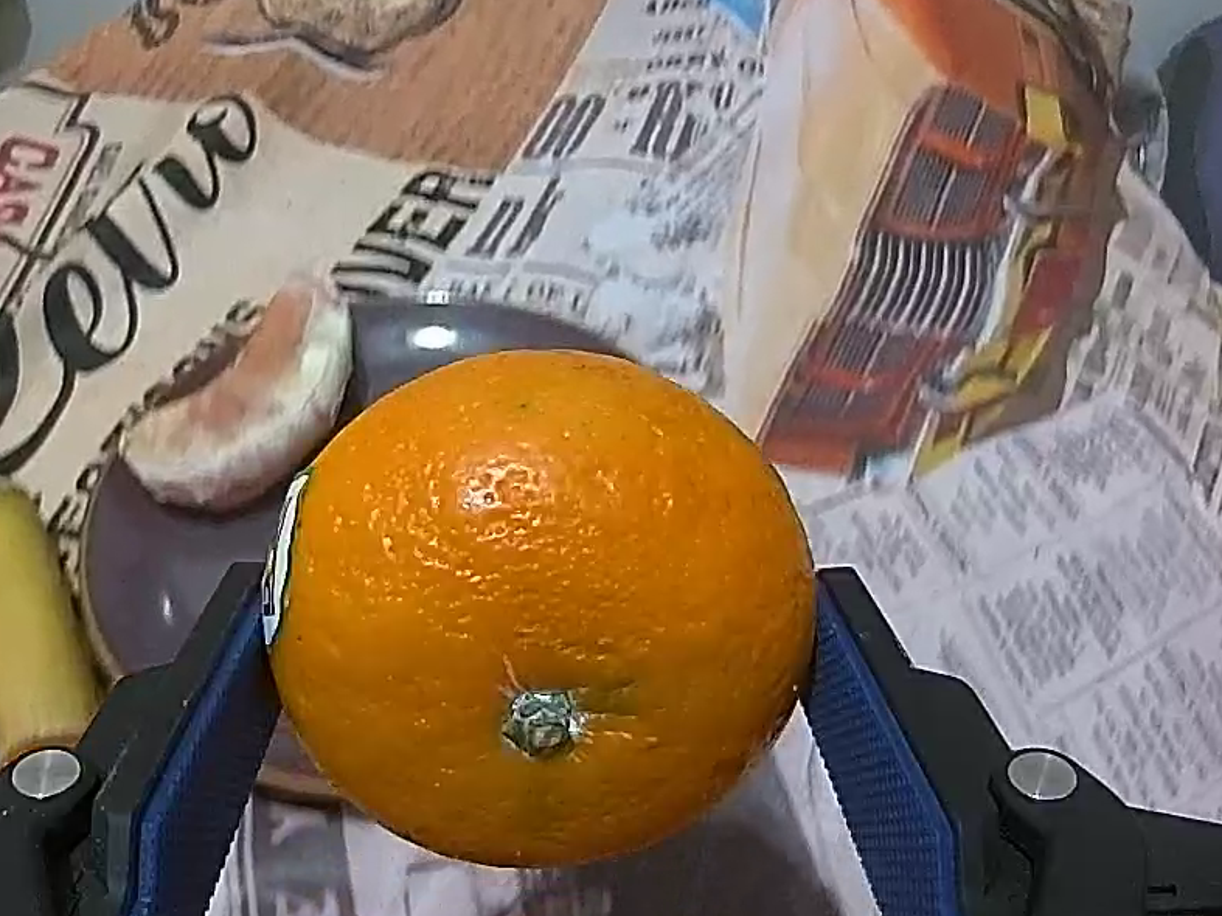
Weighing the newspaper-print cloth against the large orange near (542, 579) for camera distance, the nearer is the large orange.
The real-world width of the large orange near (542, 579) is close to 0.057 m.
